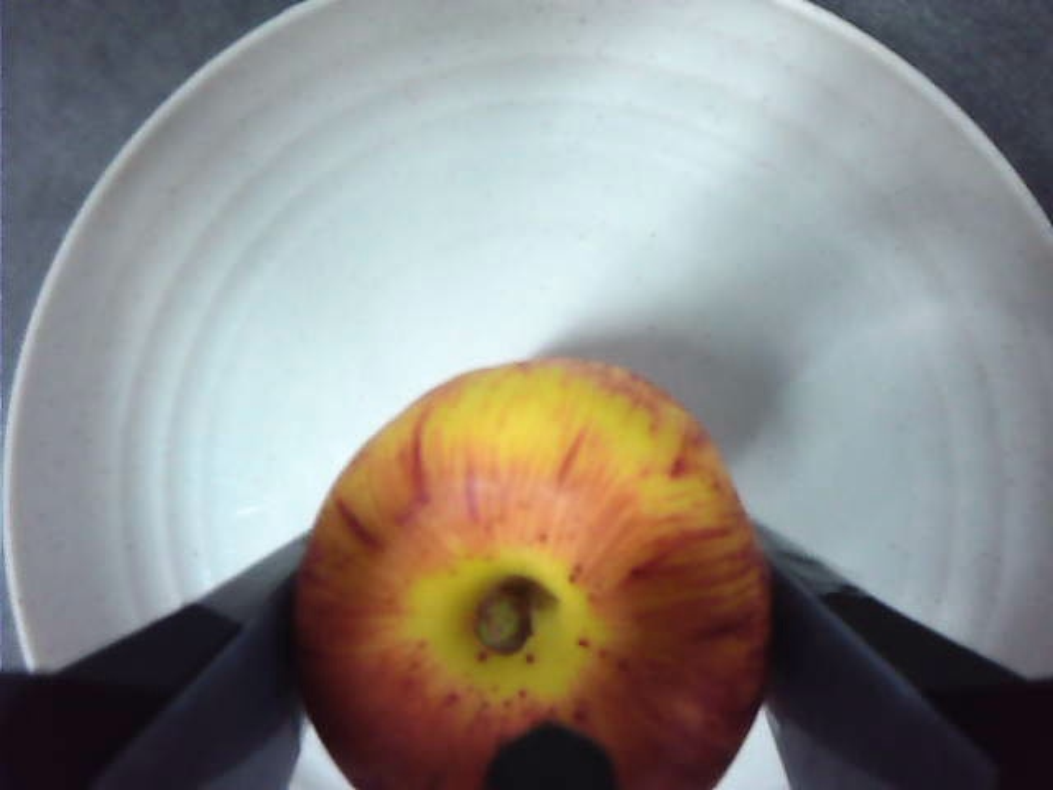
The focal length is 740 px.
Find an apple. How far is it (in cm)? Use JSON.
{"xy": [535, 555], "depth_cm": 8.7}
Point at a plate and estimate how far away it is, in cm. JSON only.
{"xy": [714, 196], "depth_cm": 14.9}
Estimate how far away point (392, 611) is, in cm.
8.9
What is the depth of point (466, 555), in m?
0.088
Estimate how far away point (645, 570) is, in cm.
8.7
